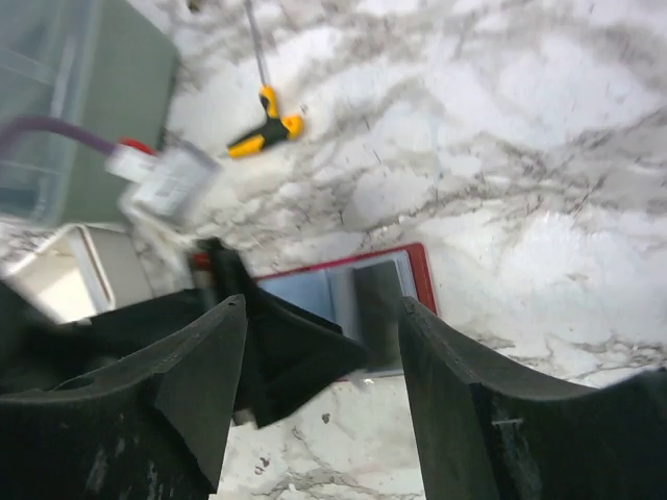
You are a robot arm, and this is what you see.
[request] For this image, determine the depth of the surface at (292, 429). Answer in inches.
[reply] 14.6 inches
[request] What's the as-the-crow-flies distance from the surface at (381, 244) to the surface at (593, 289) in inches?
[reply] 6.3 inches
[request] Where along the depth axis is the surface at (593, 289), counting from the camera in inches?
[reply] 11.5 inches
